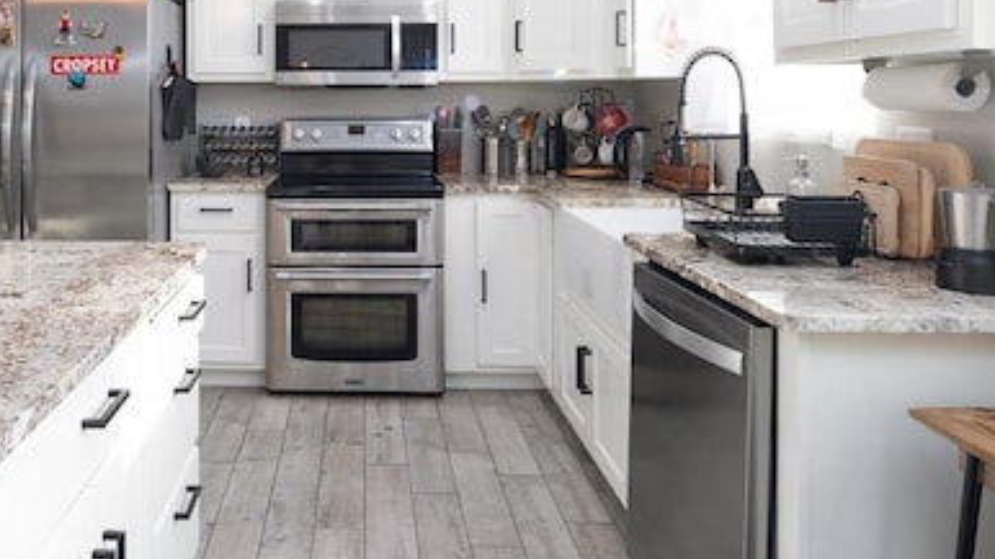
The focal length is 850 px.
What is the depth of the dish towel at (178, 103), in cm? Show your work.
Endpoints: (174, 64), (174, 142)
Physical size ≈ 34.9 cm
Size in the image = 142 - 64 = 78 px
Distance = focal length · physical size / size in the image = 850 · 34.9 / 78 = 380.3 cm
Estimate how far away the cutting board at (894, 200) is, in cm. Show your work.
Endpoints: (890, 157), (890, 256)
Physical size ≈ 22.9 cm
Size in the image = 256 - 157 = 99 px
Distance = focal length · physical size / size in the image = 850 · 22.9 / 99 = 196.6 cm
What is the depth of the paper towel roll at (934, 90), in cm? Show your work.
Endpoints: (861, 87), (992, 87)
Physical size ≈ 29.4 cm
Size in the image = 992 - 861 = 131 px
Distance = focal length · physical size / size in the image = 850 · 29.4 / 131 = 190.8 cm
